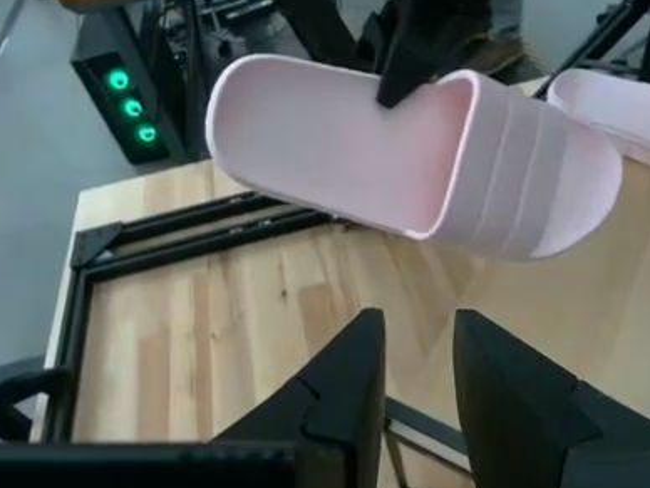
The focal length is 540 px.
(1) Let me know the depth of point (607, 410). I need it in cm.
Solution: 6.2
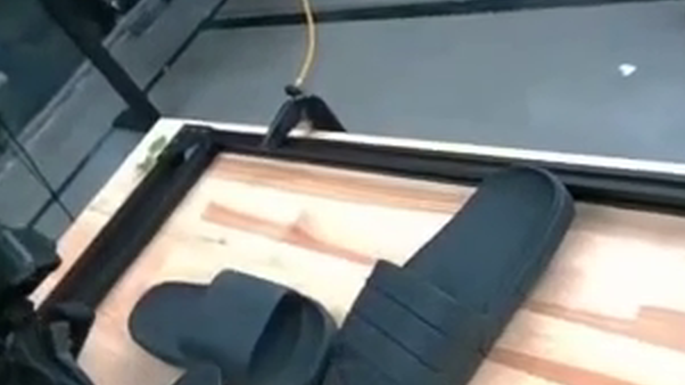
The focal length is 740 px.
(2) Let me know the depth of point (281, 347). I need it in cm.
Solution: 57.2
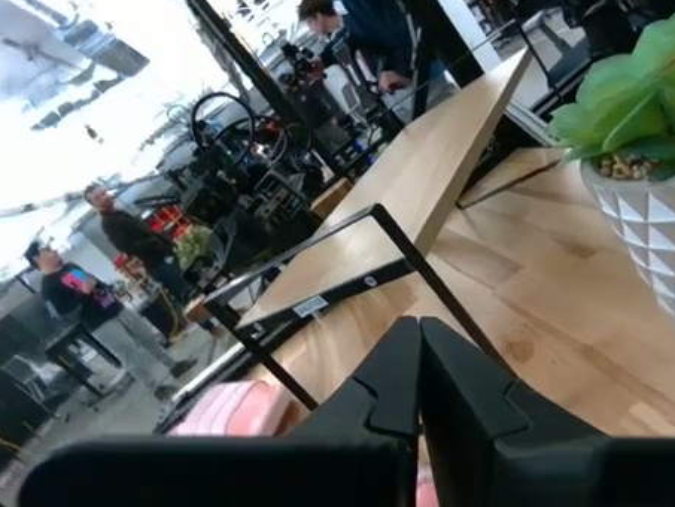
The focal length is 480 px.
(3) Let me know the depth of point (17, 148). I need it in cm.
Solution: 443.6
